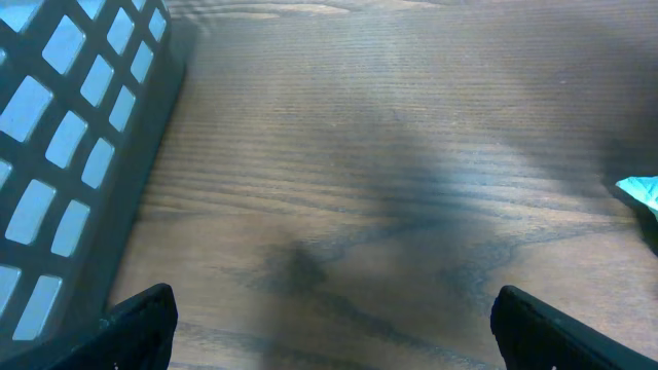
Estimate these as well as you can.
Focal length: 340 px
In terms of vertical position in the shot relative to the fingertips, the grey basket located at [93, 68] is further up.
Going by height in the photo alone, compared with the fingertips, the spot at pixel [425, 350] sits lower.
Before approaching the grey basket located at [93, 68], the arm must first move 0.117m left and 0.052m up.
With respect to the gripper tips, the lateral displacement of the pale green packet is 0.155m right.
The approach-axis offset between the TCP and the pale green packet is 0.077m.
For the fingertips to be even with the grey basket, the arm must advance 0.101m.
